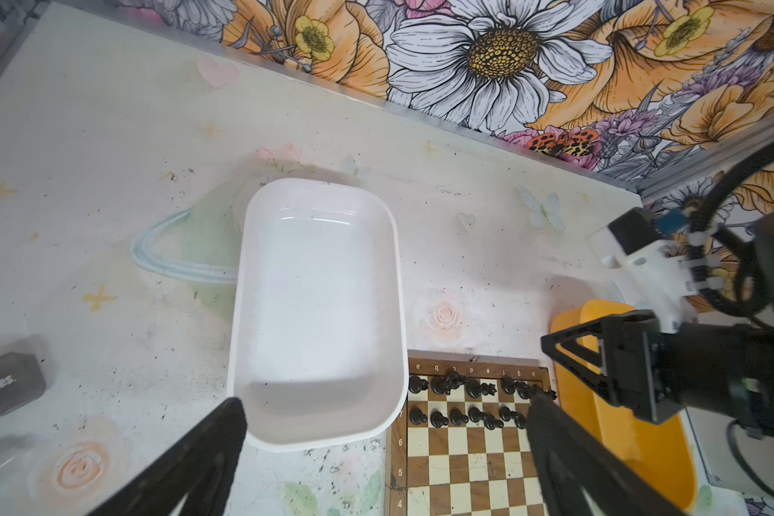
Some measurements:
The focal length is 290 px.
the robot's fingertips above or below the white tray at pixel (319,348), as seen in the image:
Below.
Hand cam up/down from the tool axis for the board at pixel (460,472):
Down.
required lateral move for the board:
Right.
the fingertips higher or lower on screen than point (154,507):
Higher.
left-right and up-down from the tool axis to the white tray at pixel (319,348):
Left: 76mm; down: 155mm.
